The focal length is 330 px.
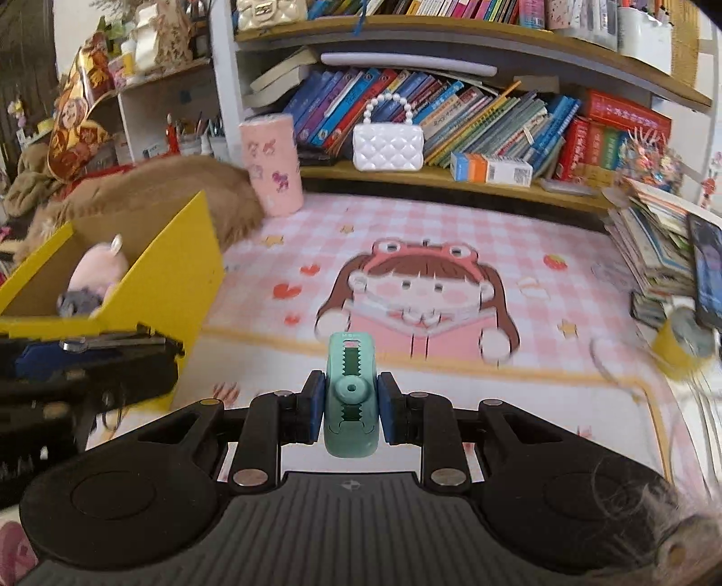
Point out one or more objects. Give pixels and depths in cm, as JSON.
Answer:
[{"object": "mint green clip", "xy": [351, 397], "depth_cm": 12.0}]

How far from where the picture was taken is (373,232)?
48.0cm

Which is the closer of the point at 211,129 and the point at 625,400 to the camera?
the point at 625,400

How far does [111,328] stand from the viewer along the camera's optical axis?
0.621 feet

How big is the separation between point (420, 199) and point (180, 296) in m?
0.45

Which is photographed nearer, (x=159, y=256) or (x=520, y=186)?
(x=159, y=256)

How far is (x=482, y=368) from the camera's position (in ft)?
0.92

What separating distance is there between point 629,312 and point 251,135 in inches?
22.99

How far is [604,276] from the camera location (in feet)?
1.23

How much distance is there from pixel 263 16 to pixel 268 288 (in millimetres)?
478

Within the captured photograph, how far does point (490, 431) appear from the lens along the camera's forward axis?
0.07 meters

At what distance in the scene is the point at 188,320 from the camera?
30.8cm

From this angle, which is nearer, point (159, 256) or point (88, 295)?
point (159, 256)

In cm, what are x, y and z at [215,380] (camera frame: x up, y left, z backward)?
(-7.4, 12.1, -28.4)

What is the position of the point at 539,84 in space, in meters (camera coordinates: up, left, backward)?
(0.414, -0.368, -0.473)

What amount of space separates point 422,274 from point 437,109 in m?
0.35

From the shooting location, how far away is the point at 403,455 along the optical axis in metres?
0.22

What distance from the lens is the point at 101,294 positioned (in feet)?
1.07
